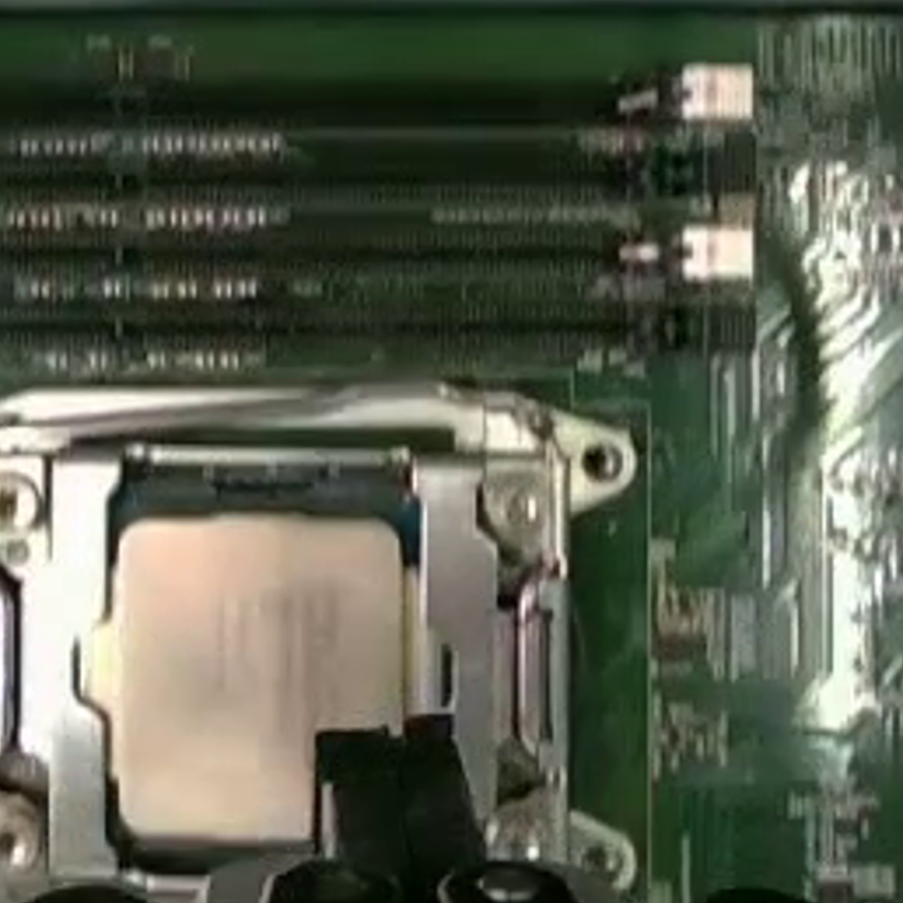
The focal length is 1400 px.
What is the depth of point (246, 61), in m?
0.20
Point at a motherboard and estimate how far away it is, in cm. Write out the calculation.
Location: (754, 407)
Edges: (241, 20), (244, 864)
Span in pixels = √((244 - 241)² + (864 - 20)²) = 844 px
Physical span ≈ 11.5 cm
Distance from the camera = focal length · physical span / span in pixels = 1400 · 11.5 / 844 = 19.1 cm
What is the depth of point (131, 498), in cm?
19.0
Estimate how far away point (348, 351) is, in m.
0.19
